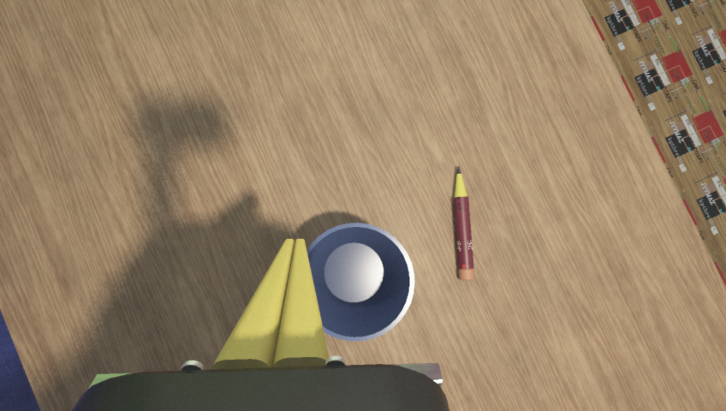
Compared with the jaws, the marker located at (463,230) is off to the right.
Measured along the approach axis, the fingertips are short of the marker located at (463,230) by 17 cm.
To be level with the cup located at (360,281), the gripper must still advance 15 cm.
In the wrist camera image, the vertical offset of the cup located at (360,281) from the gripper's pointing line is 15 cm down.
Moving straight along its axis, the tool tip reaches the level of the point at (194,211) after 20 cm.
The point at (515,128) sits 31 cm from the gripper's fingertips.
To grasp the cup located at (360,281), the jaws have to slide right.
The forward distance from the fingertips along the gripper's axis to the point at (90,134) is 24 cm.
